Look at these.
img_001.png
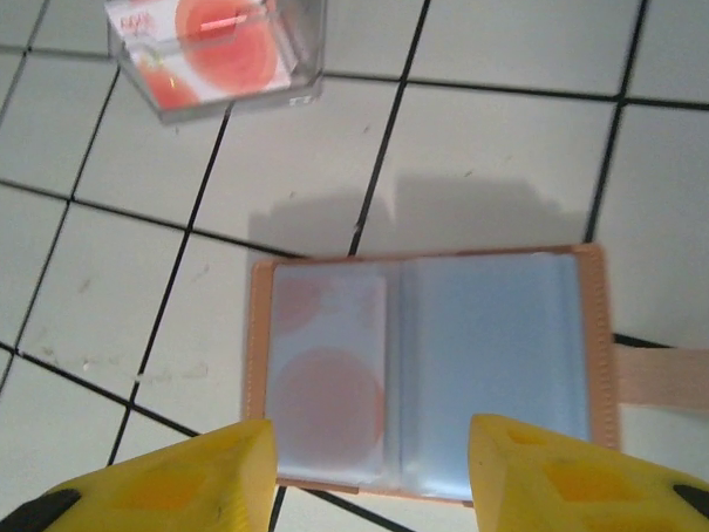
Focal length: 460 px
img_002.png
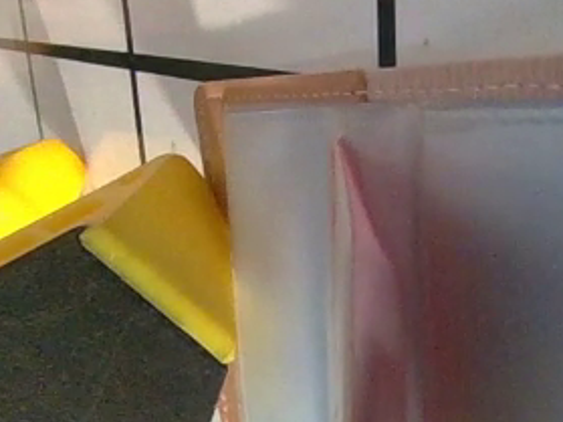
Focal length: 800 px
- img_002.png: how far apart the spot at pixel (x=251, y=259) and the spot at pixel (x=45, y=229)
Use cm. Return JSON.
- {"estimate_cm": 3.6}
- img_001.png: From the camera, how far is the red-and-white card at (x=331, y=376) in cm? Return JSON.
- {"estimate_cm": 20.6}
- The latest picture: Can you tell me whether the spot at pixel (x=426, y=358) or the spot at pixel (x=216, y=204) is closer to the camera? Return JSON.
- {"estimate": "spot at pixel (x=426, y=358)"}
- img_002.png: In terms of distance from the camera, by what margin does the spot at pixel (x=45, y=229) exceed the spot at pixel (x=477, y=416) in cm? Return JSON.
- {"estimate_cm": 3.2}
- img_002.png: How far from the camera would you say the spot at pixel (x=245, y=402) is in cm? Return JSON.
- {"estimate_cm": 15.8}
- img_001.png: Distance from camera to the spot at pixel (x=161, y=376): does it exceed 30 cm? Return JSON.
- {"estimate": false}
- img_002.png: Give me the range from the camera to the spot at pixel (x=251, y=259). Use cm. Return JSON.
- {"estimate_cm": 14.7}
